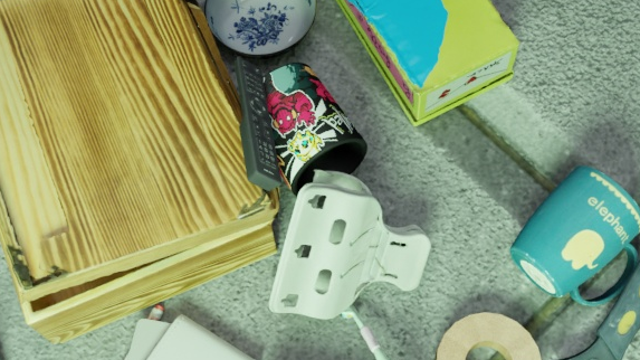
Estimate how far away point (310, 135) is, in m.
0.934
